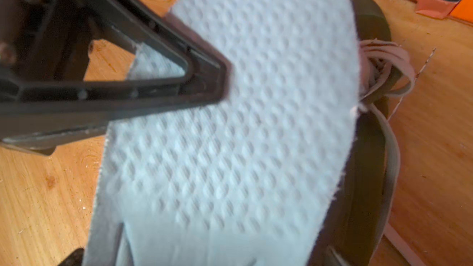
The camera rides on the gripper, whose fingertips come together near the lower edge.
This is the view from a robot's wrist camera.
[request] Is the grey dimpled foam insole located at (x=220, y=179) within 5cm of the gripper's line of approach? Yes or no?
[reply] yes
